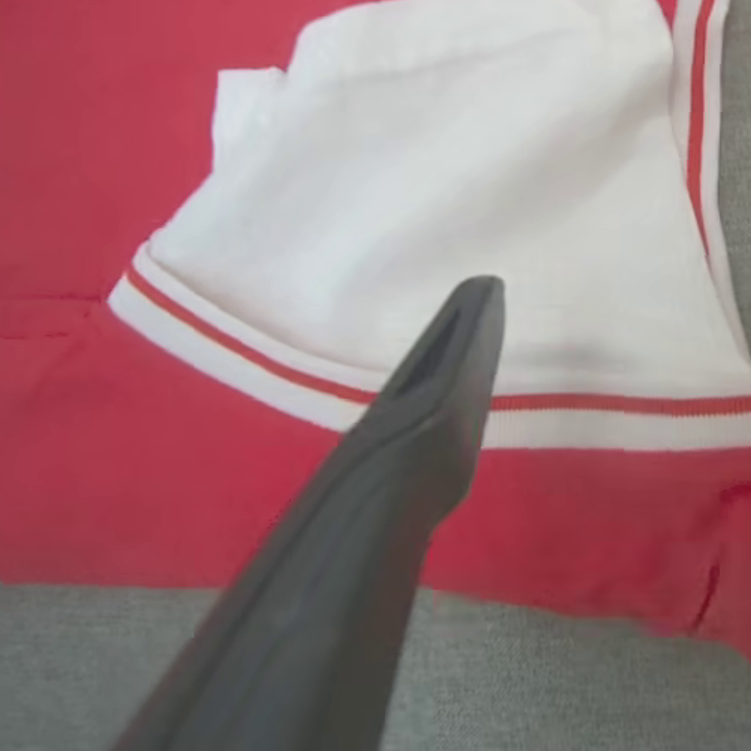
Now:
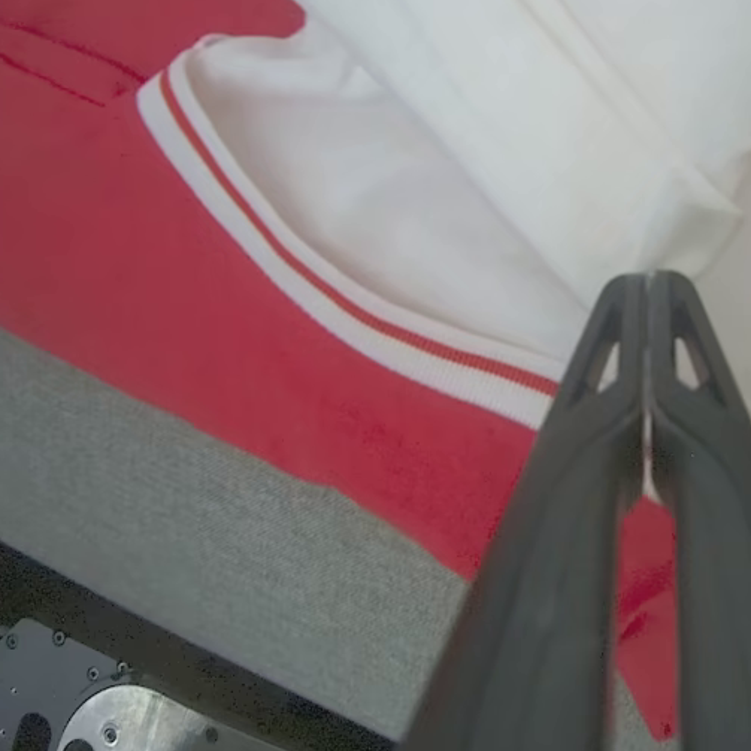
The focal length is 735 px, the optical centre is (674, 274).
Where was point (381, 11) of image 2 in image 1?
[312, 122]
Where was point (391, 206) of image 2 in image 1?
[364, 290]
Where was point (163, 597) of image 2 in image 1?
out of view
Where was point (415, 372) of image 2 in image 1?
hidden
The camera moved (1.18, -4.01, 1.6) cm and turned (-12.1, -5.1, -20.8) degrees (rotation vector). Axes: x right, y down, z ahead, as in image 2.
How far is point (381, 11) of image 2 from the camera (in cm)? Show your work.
Match in image 1: (312, 122)
Lens distortion: small
With the camera's turn undone = (312, 122) rotated by (12.1, 5.1, 20.8) degrees = (470, -155)
Shift in y = -155 - 11 = -166 px
Pixels from centre = -155 - 274 = -429 px
Depth = (focal length * move down - pixels from centre * move ahead) / shift = (735 * (-4.01) - (-429) * 1.6) / (-166) = (-2947.35 - (-686.4)) / (-166) = -2260.95 / (-166) = 13.6 cm
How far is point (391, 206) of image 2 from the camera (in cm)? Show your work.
Match in image 1: (364, 290)
Lens distortion: small
With the camera's turn undone = (364, 290) rotated by (12.1, 5.1, 20.8) degrees = (471, 38)
Shift in y = 38 - 206 = -168 px
Pixels from centre = 38 - 274 = -236 px
Depth = (focal length * move down - pixels from centre * move ahead) / shift = (735 * (-4.01) - (-236) * 1.6) / (-168) = (-2947.35 - (-377.6)) / (-168) = -2569.75 / (-168) = 15.3 cm
